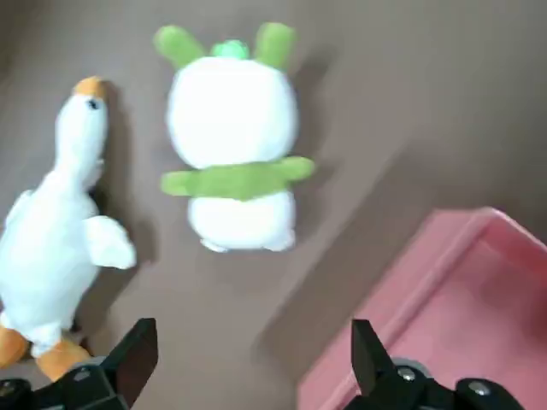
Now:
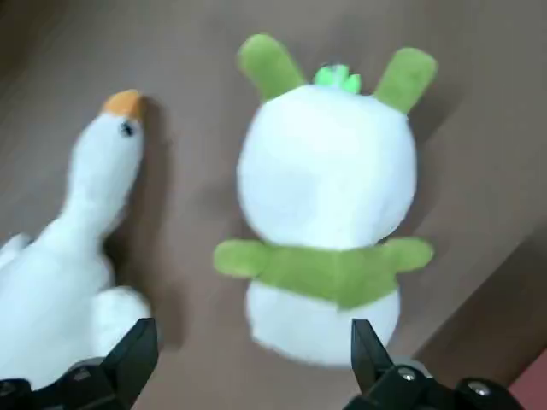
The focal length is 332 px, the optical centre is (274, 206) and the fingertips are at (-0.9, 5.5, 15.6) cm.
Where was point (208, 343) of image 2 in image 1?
[174, 255]
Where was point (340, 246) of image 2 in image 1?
[237, 161]
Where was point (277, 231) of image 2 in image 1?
[200, 160]
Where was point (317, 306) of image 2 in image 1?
[227, 202]
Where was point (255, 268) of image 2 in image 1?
[189, 188]
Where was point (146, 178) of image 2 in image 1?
[114, 140]
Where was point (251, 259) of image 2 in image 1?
[187, 182]
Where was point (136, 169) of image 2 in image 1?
[104, 133]
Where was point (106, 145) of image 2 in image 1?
[78, 116]
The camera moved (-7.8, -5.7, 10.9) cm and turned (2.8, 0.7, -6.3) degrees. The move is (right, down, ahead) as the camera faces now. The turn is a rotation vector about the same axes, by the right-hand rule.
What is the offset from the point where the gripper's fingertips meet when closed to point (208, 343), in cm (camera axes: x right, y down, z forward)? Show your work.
Match in image 1: (174, 255)
Lens distortion: small
Without the rotation = (174, 255) rotated by (-2.8, -0.7, 6.3) degrees = (163, 260)
Parallax in y = 260 - 343 = -83 px
Pixels from centre = 260 - 206 = 54 px
Depth = (focal length * move down - pixels from centre * move ahead) / parallax = (332 * (-5.7) - 54 * 10.9) / (-83) = (-1892.4 - 588.6) / (-83) = -2481 / (-83) = 29.9 cm
Right of the camera: about -6.0 cm
Down from the camera: about 12.5 cm
Offset = (right, down, depth) - fingertips = (-6.0, 12.5, 29.9) - (-0.9, 5.5, 15.6) = (-5.1, 7.0, 14.3) cm
Between the fingers? no
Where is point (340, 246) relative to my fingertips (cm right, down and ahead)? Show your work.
Match in image 1: (237, 161)
Lens distortion: small
Without the rotation = (237, 161) rotated by (-2.8, -0.7, 6.3) degrees = (237, 173)
Parallax in x = 237 - 340 = -103 px
Pixels from centre = 237 - 274 = -37 px
Depth = (focal length * move right - pixels from centre * move ahead) / parallax = (332 * (-7.8) - (-37) * 10.9) / (-103) = (-2589.6 - (-403.3)) / (-103) = -2186.3 / (-103) = 21.2 cm
Right of the camera = (x - centre x) * depth / focal length = (340 - 274) * 21.2 / 332 = 4.2 cm
Down from the camera = (y - centre y) * depth / focal length = (246 - 206) * 21.2 / 332 = 2.6 cm
Offset = (right, down, depth) - fingertips = (4.2, 2.6, 21.2) - (-0.9, 5.5, 15.6) = (5.1, -2.9, 5.6) cm
Between the fingers? no
